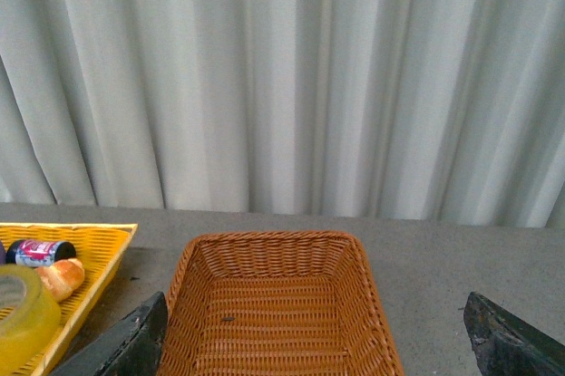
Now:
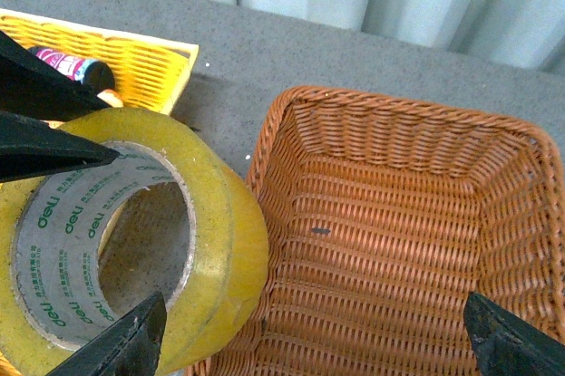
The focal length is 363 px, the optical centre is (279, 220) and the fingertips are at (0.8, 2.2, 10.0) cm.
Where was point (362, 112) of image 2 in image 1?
[245, 243]
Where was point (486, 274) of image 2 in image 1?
[343, 323]
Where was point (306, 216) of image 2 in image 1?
[216, 313]
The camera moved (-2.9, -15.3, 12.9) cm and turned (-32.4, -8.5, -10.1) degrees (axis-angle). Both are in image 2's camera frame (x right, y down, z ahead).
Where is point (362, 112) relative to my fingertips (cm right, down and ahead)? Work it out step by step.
Match in image 1: (245, 243)
Lens distortion: small
Without the rotation = (245, 243) rotated by (32.4, 8.5, 10.1) degrees = (316, 19)
Shift in y = 19 - 112 = -93 px
Pixels from centre = 19 - 220 = -201 px
Depth = (focal length * move down - pixels from centre * move ahead) / shift = (363 * (-15.3) - (-201) * 12.9) / (-93) = (-5553.9 - (-2592.9)) / (-93) = -2961 / (-93) = 31.8 cm
Right of the camera = (x - centre x) * depth / focal length = (362 - 279) * 31.8 / 363 = 7.3 cm
Down from the camera = (y - centre y) * depth / focal length = (112 - 220) * 31.8 / 363 = -9.5 cm
Offset = (right, down, depth) - fingertips = (7.3, -9.5, 31.8) - (0.8, 2.2, 10.0) = (6.5, -11.7, 21.8) cm
If I closed now, would that point be between the fingertips? no
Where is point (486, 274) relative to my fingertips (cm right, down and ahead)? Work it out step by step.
Match in image 1: (343, 323)
Lens distortion: small
Without the rotation = (343, 323) rotated by (32.4, 8.5, 10.1) degrees = (400, 128)
Shift in y = 128 - 274 = -146 px
Pixels from centre = 128 - 220 = -92 px
Depth = (focal length * move down - pixels from centre * move ahead) / shift = (363 * (-15.3) - (-92) * 12.9) / (-146) = (-5553.9 - (-1186.8)) / (-146) = -4367.1 / (-146) = 29.9 cm
Right of the camera ~ 17.3 cm
Down from the camera ~ 4.6 cm
Offset = (right, down, depth) - fingertips = (17.3, 4.6, 29.9) - (0.8, 2.2, 10.0) = (16.5, 2.4, 19.9) cm
If I closed now, would that point be between the fingertips? no
